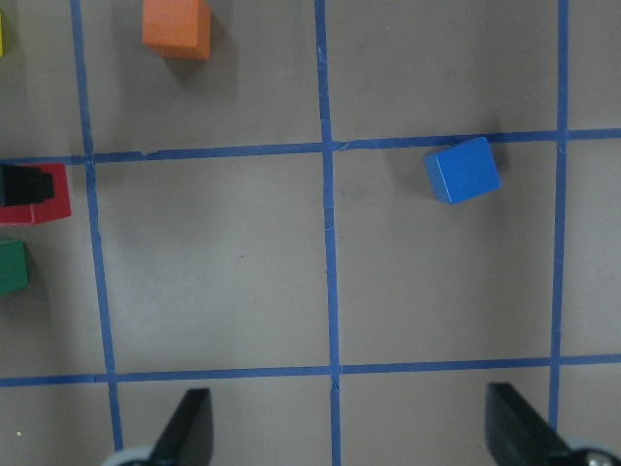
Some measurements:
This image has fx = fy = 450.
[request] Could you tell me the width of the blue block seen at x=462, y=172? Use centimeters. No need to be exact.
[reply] About 6 cm.
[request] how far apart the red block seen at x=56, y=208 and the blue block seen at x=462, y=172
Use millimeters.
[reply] Roughly 366 mm in a straight line.
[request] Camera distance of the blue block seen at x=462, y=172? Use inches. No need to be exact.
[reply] The camera is 16 in from the blue block seen at x=462, y=172.
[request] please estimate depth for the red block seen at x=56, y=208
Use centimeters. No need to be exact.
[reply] Close to 40 cm.
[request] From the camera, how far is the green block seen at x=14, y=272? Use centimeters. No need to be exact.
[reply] It's roughly 46 cm from the lens.
